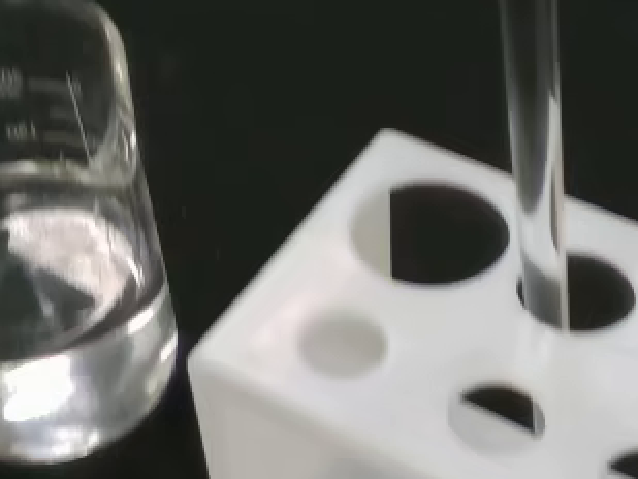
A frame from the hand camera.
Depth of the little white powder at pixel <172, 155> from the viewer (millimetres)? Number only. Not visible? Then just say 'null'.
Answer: null
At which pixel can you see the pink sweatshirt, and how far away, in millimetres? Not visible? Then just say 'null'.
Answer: null
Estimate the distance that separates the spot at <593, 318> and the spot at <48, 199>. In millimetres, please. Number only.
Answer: 112
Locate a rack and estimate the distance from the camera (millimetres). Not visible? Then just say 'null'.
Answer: <585, 453>, 208 millimeters
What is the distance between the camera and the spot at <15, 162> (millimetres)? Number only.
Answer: 325
